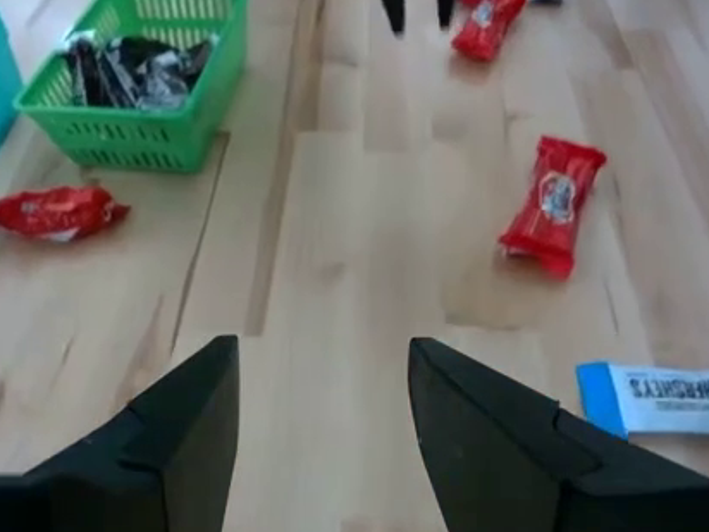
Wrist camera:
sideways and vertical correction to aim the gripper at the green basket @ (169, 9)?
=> 8.9 centimetres to the left and 9.1 centimetres up, then it's aligned.
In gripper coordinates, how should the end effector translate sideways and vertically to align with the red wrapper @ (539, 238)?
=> The alignment correction needed for the red wrapper @ (539, 238) in the end effector's frame is 12.2 centimetres to the right and 2.8 centimetres down.
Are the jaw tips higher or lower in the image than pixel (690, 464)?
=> In the image, the jaw tips appear higher than pixel (690, 464).
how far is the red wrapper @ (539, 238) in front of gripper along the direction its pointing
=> The red wrapper @ (539, 238) is 17.0 centimetres ahead.
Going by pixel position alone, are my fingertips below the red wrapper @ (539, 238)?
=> Yes.
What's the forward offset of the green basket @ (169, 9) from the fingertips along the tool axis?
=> Something like 35.1 centimetres.
